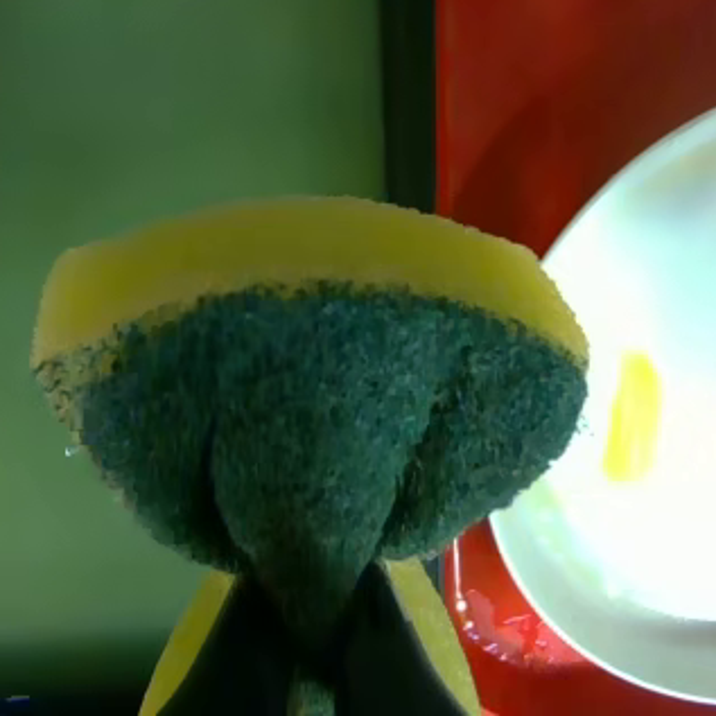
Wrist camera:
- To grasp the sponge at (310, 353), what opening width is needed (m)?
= 0.044
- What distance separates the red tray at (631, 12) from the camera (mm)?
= 191
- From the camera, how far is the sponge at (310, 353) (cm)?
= 6.6
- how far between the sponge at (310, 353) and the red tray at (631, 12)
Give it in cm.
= 17.1
